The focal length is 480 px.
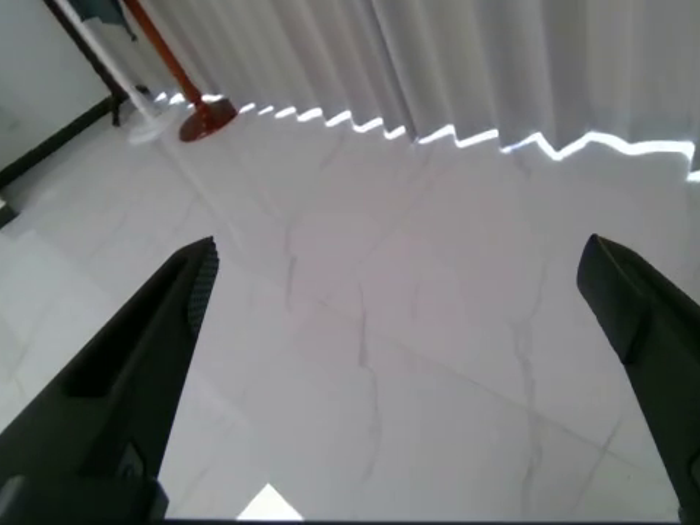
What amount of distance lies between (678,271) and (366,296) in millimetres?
769

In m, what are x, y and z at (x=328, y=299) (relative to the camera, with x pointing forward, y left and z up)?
(1.413, 0.062, -0.112)

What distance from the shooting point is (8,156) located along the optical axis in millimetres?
3048

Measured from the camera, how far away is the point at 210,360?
1.398 meters

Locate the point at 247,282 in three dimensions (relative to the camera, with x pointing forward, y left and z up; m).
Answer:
(1.599, 0.345, -0.067)

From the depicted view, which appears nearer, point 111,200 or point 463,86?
point 463,86

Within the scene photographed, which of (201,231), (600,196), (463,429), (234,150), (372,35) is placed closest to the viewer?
(463,429)

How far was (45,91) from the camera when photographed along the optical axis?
3.047 m

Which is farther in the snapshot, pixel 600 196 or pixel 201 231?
pixel 201 231

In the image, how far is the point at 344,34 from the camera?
65.57 inches

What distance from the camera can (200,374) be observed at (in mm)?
1374

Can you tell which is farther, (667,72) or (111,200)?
(111,200)

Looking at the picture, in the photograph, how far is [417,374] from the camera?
3.709 feet

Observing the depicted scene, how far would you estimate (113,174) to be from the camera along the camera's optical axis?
105.76 inches

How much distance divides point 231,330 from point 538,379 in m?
0.895

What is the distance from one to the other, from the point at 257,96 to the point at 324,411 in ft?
5.884

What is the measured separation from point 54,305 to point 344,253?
1.270m

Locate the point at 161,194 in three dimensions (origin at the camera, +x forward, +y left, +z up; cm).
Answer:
(229.2, 90.8, 32.6)

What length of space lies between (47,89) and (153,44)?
1.140 m

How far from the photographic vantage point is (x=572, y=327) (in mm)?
1059

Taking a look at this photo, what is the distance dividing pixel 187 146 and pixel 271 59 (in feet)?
2.642

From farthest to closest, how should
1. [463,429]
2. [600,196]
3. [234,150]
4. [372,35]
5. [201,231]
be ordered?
[234,150]
[201,231]
[372,35]
[600,196]
[463,429]

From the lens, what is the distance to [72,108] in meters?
3.189
